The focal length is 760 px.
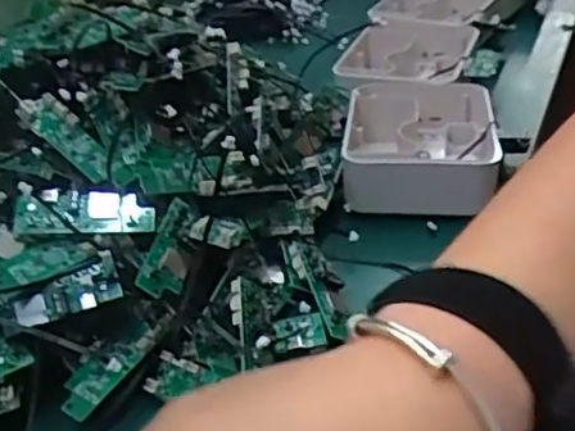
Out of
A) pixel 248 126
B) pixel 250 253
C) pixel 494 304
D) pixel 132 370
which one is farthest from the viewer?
pixel 248 126

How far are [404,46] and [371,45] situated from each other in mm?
31

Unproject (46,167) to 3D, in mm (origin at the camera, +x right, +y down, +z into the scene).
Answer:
(-129, -26, 403)

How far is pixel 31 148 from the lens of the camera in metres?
0.40

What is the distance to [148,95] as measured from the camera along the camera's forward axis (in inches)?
17.50

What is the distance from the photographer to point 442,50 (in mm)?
669

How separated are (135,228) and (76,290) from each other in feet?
0.14

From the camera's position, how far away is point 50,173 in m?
0.40

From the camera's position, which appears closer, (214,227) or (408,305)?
(408,305)

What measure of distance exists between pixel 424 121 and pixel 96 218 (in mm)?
292

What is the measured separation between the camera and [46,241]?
382 millimetres

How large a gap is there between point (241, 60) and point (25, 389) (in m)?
0.26

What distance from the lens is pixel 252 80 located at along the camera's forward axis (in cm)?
51.6

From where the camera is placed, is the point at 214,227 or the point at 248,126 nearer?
the point at 214,227

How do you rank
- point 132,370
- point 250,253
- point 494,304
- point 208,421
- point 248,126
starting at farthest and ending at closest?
point 248,126 → point 250,253 → point 132,370 → point 494,304 → point 208,421

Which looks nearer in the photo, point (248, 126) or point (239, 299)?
point (239, 299)

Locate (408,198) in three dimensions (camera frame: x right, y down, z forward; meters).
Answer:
(0.077, -0.011, 0.486)

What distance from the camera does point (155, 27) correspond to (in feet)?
1.53

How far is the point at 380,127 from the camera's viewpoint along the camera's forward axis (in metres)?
0.56

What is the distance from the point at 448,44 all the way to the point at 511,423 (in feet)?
1.65

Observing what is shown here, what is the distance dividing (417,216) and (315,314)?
0.12 m

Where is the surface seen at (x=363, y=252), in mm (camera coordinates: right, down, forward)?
(47, 22, 469)

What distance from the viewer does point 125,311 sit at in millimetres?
385
